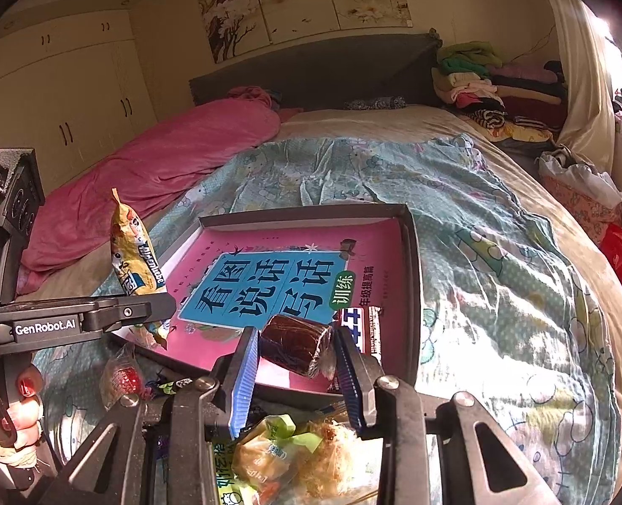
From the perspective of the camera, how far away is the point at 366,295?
22.6cm

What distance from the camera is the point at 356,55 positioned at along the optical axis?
1.500m

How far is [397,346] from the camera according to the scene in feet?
0.581

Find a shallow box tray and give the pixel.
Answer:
(411, 275)

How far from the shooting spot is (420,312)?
0.164m

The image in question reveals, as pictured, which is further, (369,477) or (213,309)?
(213,309)

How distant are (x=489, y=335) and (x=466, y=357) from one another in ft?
0.114

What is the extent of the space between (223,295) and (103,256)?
413mm

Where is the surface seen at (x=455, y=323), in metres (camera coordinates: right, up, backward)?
(0.120, -0.056, -0.184)

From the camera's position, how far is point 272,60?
5.565 feet

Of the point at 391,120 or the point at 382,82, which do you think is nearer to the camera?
the point at 391,120

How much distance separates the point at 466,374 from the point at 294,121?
153.4 cm

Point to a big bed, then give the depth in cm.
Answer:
(490, 266), 21.5 cm

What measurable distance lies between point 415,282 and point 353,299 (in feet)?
0.187

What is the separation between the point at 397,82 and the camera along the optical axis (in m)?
1.510

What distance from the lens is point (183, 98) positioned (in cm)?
211.1

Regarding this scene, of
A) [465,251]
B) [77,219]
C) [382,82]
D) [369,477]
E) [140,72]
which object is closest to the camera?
[369,477]

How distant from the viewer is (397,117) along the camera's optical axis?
3.540 ft

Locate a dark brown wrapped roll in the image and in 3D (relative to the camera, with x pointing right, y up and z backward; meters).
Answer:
(294,343), at (-0.007, -0.039, -0.107)

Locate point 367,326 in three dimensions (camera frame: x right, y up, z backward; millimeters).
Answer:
(40, -51, -174)
